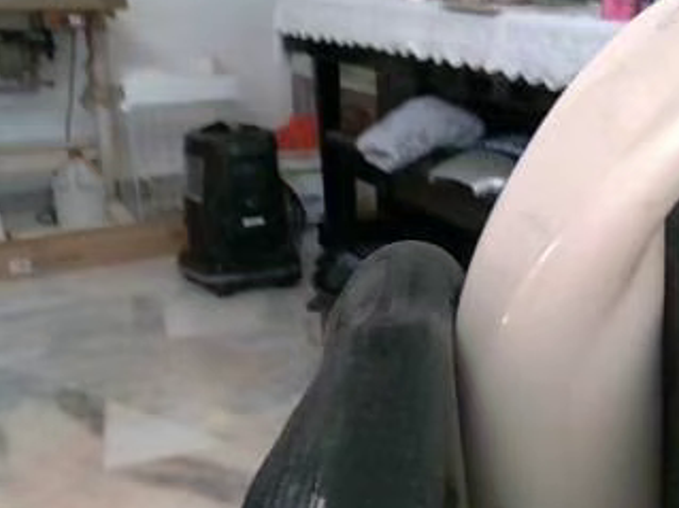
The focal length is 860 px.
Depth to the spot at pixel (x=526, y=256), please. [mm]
69 mm
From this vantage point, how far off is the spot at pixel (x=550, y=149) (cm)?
7.2 cm
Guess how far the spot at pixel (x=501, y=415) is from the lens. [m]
0.073 m
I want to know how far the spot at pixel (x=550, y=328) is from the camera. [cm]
6.8 cm
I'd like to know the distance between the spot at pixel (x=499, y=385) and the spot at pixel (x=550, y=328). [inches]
0.3 in
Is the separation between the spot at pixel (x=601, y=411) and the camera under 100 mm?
yes
